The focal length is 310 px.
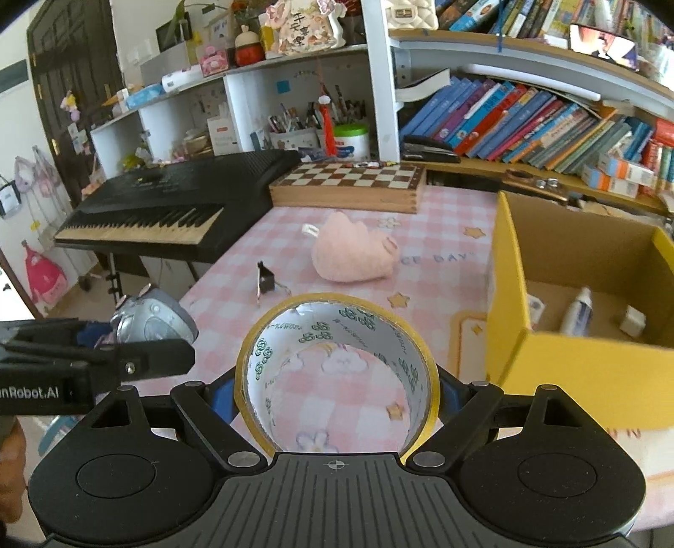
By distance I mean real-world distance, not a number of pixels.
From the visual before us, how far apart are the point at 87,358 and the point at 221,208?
55.0 cm

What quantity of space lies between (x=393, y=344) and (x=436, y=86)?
0.604m

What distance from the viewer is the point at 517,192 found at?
48.7 cm

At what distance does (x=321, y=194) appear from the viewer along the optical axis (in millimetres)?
566

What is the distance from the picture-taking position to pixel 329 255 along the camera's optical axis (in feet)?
1.218

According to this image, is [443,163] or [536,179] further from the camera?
[443,163]

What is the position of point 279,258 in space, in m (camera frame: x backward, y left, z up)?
(-0.463, 0.085, 0.023)

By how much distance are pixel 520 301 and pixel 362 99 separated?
2.610ft

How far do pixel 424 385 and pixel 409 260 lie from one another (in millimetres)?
327

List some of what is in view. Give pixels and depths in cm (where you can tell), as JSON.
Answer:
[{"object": "wooden chessboard", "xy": [349, 185], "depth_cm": 54.4}, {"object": "small white bottle", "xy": [580, 309], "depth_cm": 26.3}, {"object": "truck", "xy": [154, 316], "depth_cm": 14.4}, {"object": "black keyboard", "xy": [167, 210], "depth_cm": 66.7}, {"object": "yellow tape roll", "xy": [269, 358], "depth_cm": 12.7}, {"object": "yellow cardboard box", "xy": [505, 287]}]

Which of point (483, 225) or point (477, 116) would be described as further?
point (477, 116)

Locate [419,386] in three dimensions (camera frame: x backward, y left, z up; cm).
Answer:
(-11.3, -3.2, -4.3)

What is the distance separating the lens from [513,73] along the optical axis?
462 millimetres

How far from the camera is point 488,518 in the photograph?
0.034m

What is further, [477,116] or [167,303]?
[477,116]

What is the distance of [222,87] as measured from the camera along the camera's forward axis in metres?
0.923

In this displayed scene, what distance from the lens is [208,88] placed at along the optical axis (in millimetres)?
939

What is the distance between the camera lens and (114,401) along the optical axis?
6.6cm
